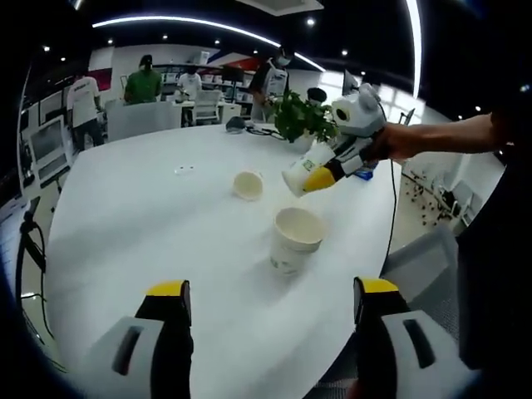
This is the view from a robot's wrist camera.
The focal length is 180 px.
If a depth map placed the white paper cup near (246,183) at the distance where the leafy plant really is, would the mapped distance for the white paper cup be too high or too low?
too high
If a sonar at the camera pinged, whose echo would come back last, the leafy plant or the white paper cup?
the leafy plant
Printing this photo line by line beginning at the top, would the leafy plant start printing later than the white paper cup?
no
